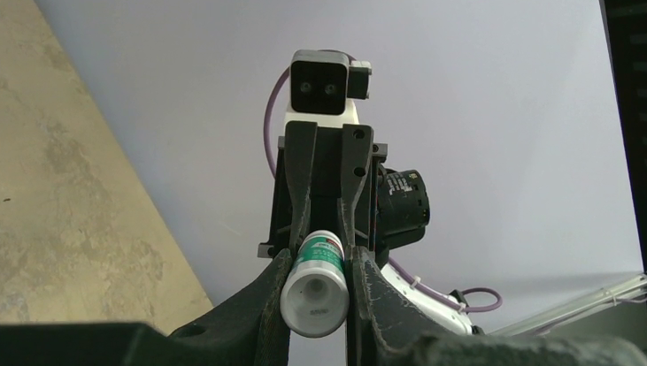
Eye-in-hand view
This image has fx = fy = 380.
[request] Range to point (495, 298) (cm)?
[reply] Close to 84.5 cm.
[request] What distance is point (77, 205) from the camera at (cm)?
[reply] Somewhere near 54.9 cm.
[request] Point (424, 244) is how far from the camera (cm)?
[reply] Looks like 80.8 cm.
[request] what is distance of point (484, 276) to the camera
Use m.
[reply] Approximately 0.831 m.
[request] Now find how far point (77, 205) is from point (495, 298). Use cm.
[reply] Best guess: 83.0 cm.
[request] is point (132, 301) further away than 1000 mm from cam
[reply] no
